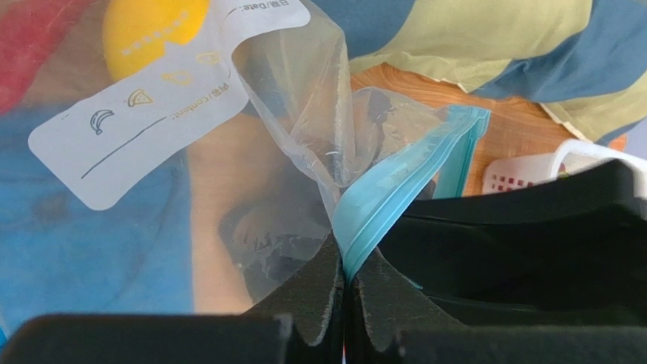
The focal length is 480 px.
- The yellow lemon located at (154, 7) is less than 50 cm from camera, true? Yes or no?
= Yes.
- For point (479, 43) and point (391, 287), how much farther from the camera is the first, in cm?
= 27.0
- Let me know the depth of point (470, 229). Answer in cm.
= 17.1
- Tell which is farther away: point (392, 182) or point (603, 123).
= point (603, 123)
- Tell me how far it is between point (17, 303) and the yellow lemon located at (154, 7). Answer in cm.
= 18.3
- What's the depth to point (17, 303), in cm?
= 28.0
- what depth is point (336, 259) at
Answer in cm.
= 10.8
